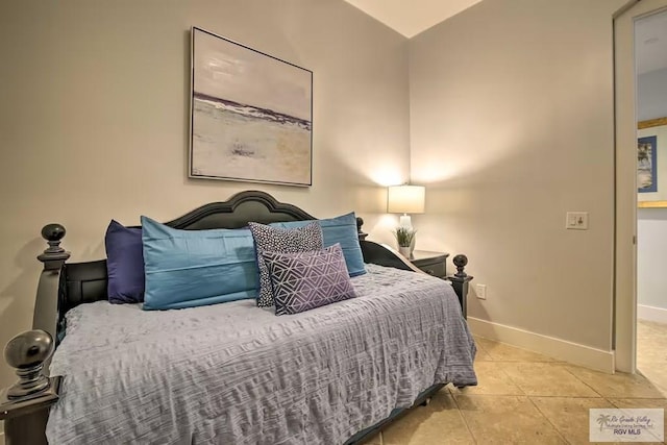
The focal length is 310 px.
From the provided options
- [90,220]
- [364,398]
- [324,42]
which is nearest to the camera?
[364,398]

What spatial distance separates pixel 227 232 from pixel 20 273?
3.03 feet

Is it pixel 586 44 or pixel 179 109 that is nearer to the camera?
pixel 179 109

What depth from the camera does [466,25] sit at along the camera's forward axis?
2.82 meters

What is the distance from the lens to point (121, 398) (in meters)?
0.76

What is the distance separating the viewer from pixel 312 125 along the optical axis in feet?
8.07

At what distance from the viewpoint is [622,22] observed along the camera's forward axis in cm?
205

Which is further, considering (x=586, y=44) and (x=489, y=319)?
(x=489, y=319)

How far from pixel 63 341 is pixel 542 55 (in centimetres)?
326

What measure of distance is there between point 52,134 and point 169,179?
53 cm

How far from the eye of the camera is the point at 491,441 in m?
1.45

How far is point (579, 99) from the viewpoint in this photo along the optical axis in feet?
7.22

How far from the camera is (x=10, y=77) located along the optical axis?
140cm

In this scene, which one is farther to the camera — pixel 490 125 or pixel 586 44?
pixel 490 125

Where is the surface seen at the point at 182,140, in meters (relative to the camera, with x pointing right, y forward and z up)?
(-0.90, 1.86, 0.49)

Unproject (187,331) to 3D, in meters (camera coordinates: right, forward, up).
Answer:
(-0.50, 1.06, -0.37)

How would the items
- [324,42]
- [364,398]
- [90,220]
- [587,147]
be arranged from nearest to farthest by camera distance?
[364,398] < [90,220] < [587,147] < [324,42]

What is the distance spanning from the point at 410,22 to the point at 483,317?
2.84 m

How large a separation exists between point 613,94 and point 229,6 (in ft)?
8.48

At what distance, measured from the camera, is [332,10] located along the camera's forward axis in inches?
104

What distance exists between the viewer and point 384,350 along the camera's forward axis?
1.37 metres

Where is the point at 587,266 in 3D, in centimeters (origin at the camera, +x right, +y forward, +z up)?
(178, 219, -31)

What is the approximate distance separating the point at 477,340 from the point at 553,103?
197cm
